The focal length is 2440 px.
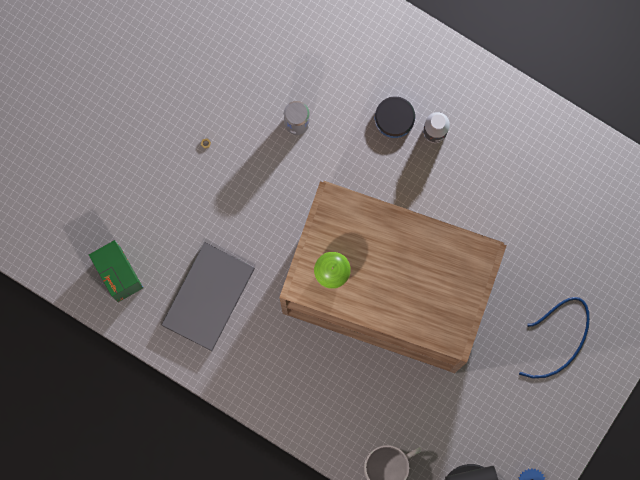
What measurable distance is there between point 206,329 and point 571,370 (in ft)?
2.519

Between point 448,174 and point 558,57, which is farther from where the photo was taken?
point 558,57

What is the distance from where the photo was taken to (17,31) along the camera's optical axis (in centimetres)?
518.2

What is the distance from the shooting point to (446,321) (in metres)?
4.687

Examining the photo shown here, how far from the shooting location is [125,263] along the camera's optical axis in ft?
16.321

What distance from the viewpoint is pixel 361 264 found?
4.698 m

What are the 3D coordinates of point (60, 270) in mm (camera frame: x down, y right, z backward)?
(64, -545, -5129)

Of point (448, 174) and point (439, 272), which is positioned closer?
point (439, 272)

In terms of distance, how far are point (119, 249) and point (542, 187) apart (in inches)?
35.58

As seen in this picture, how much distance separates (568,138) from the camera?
16.927 feet

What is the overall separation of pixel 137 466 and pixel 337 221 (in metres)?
1.496

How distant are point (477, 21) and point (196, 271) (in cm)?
134.7

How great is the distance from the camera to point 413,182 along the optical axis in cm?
514.9

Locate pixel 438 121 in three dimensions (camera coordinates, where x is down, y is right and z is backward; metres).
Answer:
(-0.244, 0.244, -5.025)

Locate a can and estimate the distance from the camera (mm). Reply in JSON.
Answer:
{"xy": [296, 117], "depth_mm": 5028}

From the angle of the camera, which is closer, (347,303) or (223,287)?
(347,303)

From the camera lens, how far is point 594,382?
510.6cm

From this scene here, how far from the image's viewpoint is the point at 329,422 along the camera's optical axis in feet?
16.721
